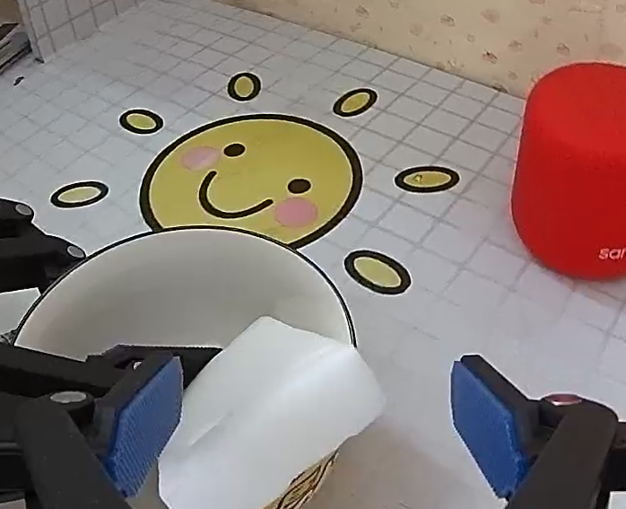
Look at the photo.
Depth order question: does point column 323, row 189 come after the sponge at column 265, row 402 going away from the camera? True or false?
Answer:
true
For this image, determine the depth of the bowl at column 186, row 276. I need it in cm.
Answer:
24.4 cm
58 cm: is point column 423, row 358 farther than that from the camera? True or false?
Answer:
false
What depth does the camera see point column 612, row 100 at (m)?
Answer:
0.263 m
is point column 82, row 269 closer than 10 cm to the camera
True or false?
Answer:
false
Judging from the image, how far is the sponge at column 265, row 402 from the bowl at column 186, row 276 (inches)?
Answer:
4.8 in
